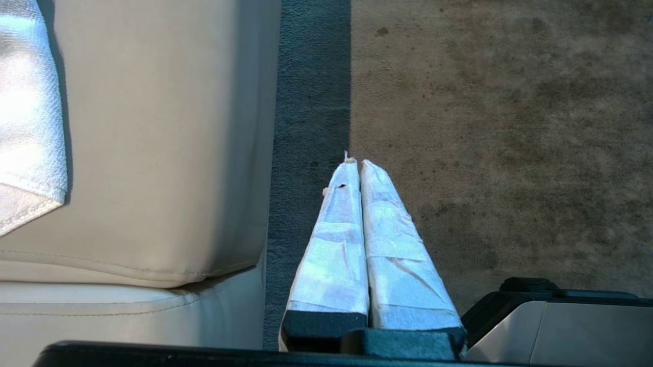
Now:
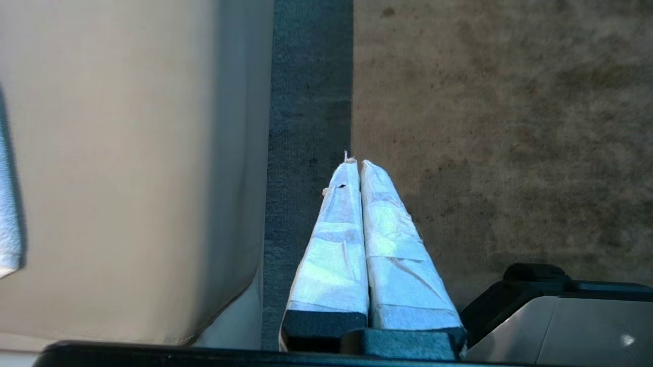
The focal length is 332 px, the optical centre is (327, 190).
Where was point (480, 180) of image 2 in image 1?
[472, 182]
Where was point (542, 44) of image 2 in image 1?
[522, 59]
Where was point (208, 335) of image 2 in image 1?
[219, 289]
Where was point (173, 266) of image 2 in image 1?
[195, 205]
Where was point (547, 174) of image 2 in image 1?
[534, 175]
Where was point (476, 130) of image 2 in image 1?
[466, 136]
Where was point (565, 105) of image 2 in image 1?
[547, 113]
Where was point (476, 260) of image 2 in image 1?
[471, 258]
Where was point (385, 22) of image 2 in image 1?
[380, 40]
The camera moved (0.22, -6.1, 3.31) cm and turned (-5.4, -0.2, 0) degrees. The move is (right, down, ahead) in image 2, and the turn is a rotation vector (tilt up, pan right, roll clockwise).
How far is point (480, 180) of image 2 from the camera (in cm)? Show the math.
Same point in image 1: (472, 182)
Lens distortion: small
With the camera's turn undone = (472, 182) rotated by (5.4, 0.2, 0) degrees = (474, 150)
Disparity in y = 150 - 180 = -30 px
Pixels from centre = 150 - 190 = -40 px
Depth = (focal length · move down - pixels from centre · move ahead) / disparity = (332 · (-6.1) - (-40) · 3.31) / (-30) = (-2025.2 - (-132.4)) / (-30) = -1892.8 / (-30) = 63.1 cm
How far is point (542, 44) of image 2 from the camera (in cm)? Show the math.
Same point in image 1: (522, 59)
Lens distortion: small
With the camera's turn undone = (522, 59) rotated by (5.4, 0.2, 0) degrees = (532, 21)
Disparity in y = 21 - 44 = -23 px
Pixels from centre = 21 - 190 = -169 px
Depth = (focal length · move down - pixels from centre · move ahead) / disparity = (332 · (-6.1) - (-169) · 3.31) / (-23) = (-2025.2 - (-559.39)) / (-23) = -1465.81 / (-23) = 63.7 cm
